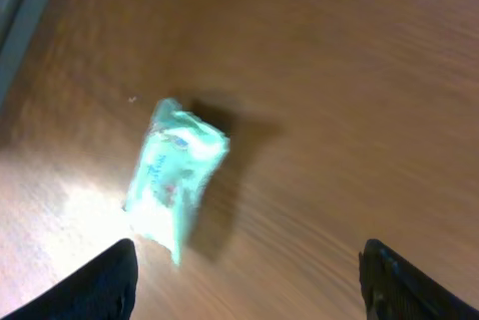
Q: Figure out the distance from the fingertips to the packet at pixel column 184, row 148. Report lengths in cm. A rough figure will do. Spell it out.
A: Eighteen centimetres
